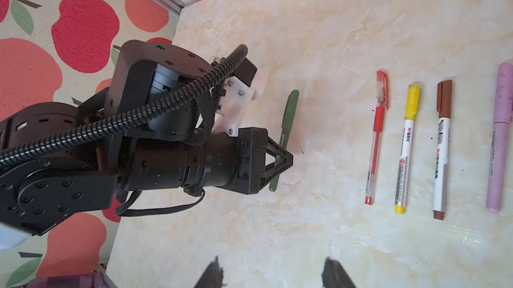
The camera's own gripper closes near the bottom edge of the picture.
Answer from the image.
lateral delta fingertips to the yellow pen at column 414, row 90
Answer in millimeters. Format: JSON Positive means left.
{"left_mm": -170}
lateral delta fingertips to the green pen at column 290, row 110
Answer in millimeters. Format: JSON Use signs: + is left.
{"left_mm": -35}
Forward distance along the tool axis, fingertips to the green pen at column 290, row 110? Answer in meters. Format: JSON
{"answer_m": 0.334}
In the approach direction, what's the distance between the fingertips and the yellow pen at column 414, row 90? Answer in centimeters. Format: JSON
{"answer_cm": 23.1}
